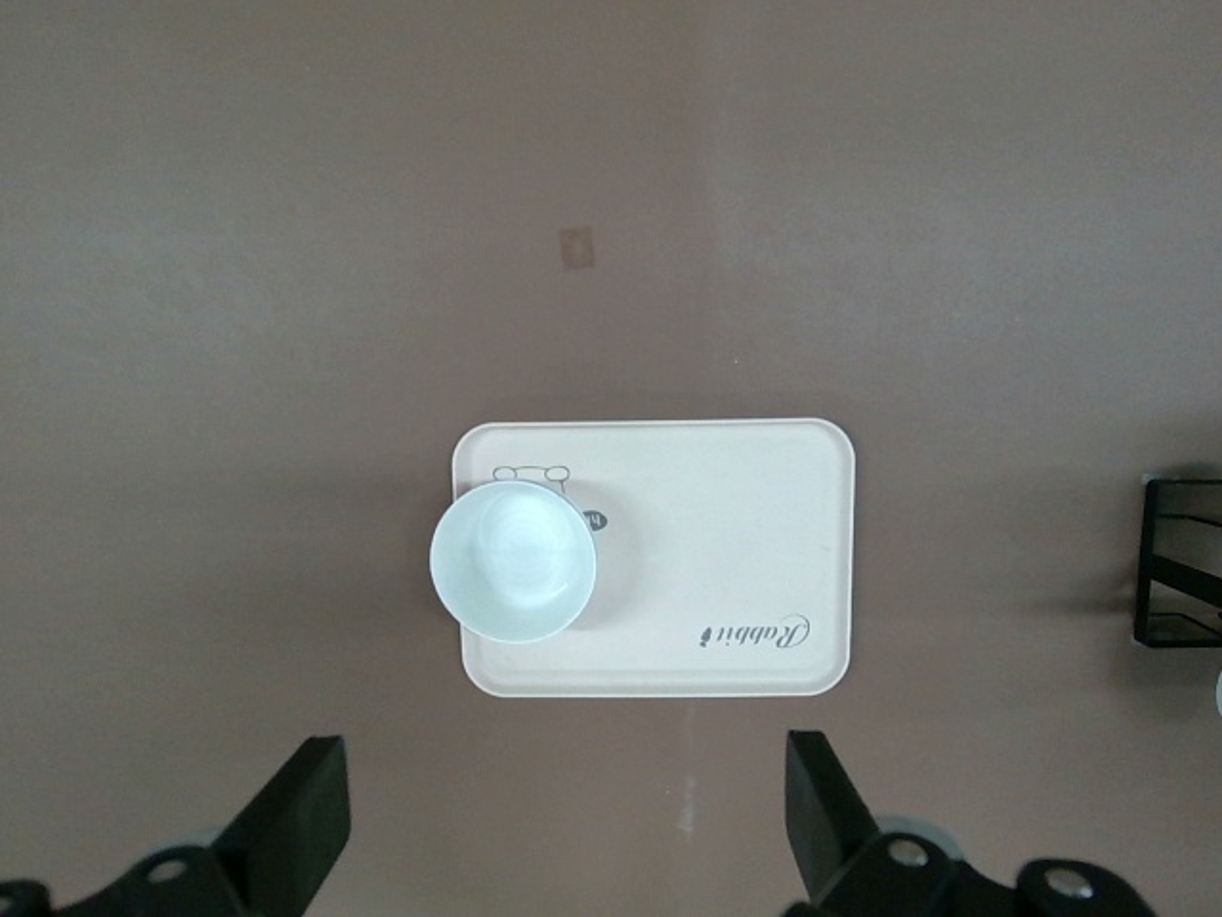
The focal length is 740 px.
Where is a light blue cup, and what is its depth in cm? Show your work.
Position in the image: (510, 554)
Endpoints: (430, 562), (596, 562)
Size in pixels = 596 - 430 = 166 px
True size: about 12.1 cm
Depth = focal length * true size / size in pixels = 740 * 12.1 / 166 = 53.9 cm
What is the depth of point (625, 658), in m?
0.592
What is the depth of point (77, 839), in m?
0.635
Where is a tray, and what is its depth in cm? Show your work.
Position in the image: (718, 516)
Endpoints: (652, 423), (656, 696)
Size in pixels = sqrt((656 - 652)^2 + (696 - 423)^2) = 273 px
True size: about 22.0 cm
Depth = focal length * true size / size in pixels = 740 * 22.0 / 273 = 59.6 cm
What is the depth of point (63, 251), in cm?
56.4
